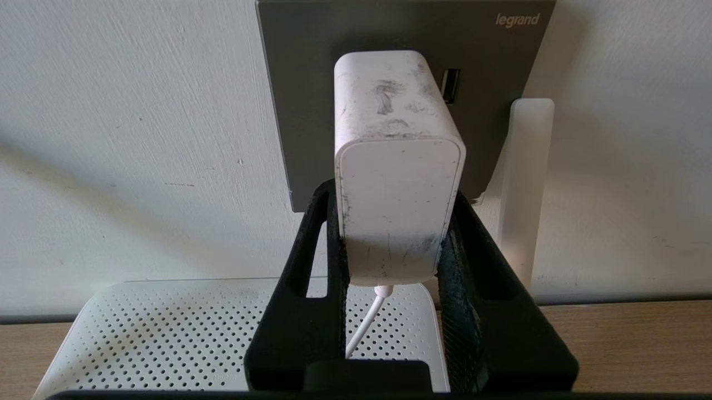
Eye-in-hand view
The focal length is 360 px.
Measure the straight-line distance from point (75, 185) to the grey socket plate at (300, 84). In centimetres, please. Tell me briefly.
Roughly 13.0 centimetres in a straight line.

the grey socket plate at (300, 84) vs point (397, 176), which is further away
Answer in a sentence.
The grey socket plate at (300, 84) sits farther back.

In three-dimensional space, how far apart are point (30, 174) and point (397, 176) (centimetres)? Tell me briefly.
roughly 18.0 centimetres

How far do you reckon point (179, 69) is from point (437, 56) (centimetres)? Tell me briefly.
Approximately 9.2 centimetres.

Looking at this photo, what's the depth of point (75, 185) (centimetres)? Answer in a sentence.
I'd estimate 17.3 centimetres.

